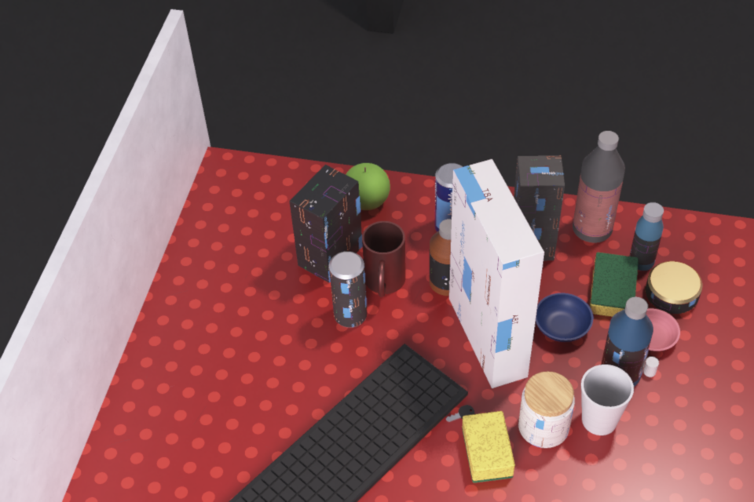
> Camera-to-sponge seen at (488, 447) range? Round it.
1.7 m.
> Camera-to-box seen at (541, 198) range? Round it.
1.8 m.
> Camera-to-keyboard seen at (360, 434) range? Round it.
1.7 m.
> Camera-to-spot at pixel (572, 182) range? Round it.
2.9 m.
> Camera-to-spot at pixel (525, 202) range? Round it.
1.8 m.
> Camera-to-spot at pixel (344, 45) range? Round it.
3.3 m.
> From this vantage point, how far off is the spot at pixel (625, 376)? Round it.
1.7 m.
